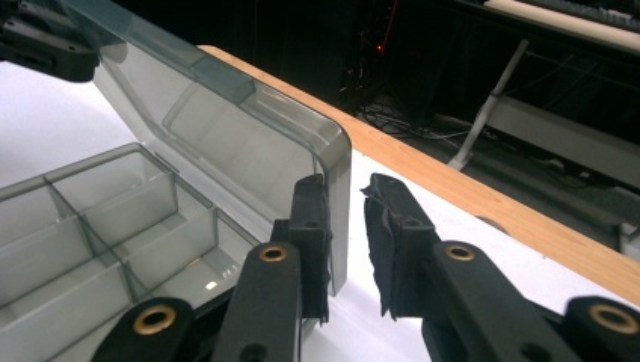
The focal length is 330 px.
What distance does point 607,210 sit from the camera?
61.90 inches

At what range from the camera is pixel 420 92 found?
1.602 metres

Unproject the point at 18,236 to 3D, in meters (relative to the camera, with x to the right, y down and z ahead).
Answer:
(-0.200, 0.037, 0.217)

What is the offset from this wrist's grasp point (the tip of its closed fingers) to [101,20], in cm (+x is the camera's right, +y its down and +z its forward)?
(-11.0, -8.1, 3.9)

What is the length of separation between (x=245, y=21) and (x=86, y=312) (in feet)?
4.436

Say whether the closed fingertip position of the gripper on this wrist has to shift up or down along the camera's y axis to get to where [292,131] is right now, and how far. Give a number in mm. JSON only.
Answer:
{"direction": "up", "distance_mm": 21}

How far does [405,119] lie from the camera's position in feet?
6.264

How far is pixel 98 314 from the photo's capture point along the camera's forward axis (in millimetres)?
185

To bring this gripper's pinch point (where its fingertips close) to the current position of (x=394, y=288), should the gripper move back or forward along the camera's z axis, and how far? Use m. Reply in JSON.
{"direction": "back", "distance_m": 0.034}

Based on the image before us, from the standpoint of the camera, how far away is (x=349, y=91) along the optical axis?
1.701m

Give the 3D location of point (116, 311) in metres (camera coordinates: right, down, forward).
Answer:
(-0.121, 0.079, 0.196)

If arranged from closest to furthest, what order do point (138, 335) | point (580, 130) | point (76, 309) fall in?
1. point (138, 335)
2. point (76, 309)
3. point (580, 130)

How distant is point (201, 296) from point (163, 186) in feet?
0.276

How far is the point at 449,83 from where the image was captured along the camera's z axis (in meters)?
1.657

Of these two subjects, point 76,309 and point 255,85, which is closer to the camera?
point 255,85

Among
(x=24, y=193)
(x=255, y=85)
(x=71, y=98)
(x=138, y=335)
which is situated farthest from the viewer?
(x=71, y=98)

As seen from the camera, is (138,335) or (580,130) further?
(580,130)

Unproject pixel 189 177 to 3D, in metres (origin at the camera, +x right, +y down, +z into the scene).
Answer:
(-0.093, -0.003, 0.235)

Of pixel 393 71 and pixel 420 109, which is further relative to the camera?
pixel 393 71

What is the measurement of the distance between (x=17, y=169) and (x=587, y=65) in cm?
181.0

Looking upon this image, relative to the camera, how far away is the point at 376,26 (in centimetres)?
171.3

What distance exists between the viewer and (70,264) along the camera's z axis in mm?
210

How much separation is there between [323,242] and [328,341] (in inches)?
6.30

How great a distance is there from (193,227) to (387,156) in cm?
27.2

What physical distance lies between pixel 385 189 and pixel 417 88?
1.661 metres

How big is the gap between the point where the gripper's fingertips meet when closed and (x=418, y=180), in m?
0.300

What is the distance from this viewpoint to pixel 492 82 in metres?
1.563
